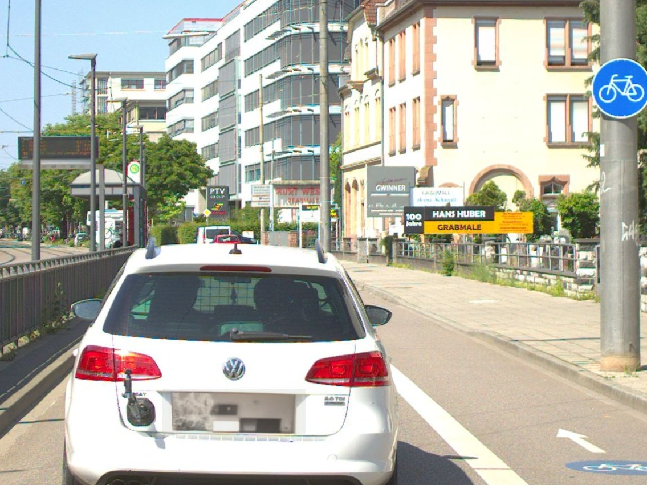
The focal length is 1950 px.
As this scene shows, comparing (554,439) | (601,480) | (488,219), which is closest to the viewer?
(601,480)

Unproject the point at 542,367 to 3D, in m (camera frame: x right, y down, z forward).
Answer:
(2.61, 1.48, 23.33)

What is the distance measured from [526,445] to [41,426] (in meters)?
3.91

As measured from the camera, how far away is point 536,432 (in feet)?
51.3

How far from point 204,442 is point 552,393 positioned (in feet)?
34.6

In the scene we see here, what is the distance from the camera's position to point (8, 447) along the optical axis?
13.7 m

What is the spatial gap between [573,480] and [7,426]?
4238 mm

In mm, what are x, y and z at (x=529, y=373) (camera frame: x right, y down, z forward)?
(2358, 1493, 22497)

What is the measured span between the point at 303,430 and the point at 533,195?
217 ft

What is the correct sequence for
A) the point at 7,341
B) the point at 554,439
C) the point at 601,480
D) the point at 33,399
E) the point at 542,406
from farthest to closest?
the point at 7,341
the point at 542,406
the point at 33,399
the point at 554,439
the point at 601,480

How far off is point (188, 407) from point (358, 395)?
0.80 meters

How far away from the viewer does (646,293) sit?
1473 inches

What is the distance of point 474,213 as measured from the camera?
237ft

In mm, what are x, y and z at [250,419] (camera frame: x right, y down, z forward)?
(-341, 822, 9133)

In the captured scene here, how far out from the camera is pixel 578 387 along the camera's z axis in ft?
68.2

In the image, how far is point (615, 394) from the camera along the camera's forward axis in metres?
18.8

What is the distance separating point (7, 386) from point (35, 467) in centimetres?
469

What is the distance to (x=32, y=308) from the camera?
2210 centimetres

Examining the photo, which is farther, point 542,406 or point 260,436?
point 542,406

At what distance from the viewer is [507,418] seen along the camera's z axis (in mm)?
16703

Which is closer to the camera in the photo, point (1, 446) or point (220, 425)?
point (220, 425)

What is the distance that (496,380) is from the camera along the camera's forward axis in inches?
828

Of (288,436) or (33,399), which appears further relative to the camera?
(33,399)
